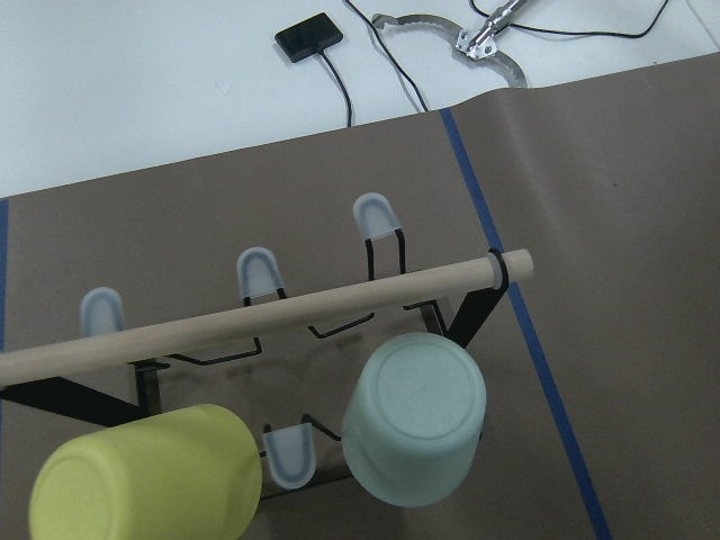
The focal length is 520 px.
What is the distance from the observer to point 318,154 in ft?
1.54

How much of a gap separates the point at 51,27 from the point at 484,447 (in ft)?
2.34

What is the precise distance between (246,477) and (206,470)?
0.098ft

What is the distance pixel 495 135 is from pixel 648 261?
6.58 inches

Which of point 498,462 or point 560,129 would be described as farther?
point 560,129

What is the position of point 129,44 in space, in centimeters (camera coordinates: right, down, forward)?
(-28.8, -28.5, 65.2)

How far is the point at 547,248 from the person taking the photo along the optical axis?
0.43 m

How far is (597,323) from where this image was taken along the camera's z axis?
40.6cm

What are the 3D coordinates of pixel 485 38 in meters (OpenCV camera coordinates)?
(0.154, -0.286, 0.639)

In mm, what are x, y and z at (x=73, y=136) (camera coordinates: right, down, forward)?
(-328, -156, 598)

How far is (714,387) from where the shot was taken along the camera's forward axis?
1.270ft

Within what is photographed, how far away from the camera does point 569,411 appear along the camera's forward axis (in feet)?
1.25

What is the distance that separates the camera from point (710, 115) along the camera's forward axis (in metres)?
0.48

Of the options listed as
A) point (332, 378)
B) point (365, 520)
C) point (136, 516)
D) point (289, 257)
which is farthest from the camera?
point (289, 257)

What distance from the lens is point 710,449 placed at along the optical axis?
370 millimetres

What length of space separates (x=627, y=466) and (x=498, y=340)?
122 millimetres

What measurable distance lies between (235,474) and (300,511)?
0.396ft

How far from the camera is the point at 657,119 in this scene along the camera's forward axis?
18.81 inches

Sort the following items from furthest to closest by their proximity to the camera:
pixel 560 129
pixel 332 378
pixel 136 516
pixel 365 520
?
pixel 560 129 > pixel 332 378 > pixel 365 520 > pixel 136 516

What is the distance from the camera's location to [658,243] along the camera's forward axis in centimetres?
43.1

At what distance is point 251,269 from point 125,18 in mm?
584

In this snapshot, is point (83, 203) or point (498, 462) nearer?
point (498, 462)

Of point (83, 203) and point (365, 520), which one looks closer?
point (365, 520)
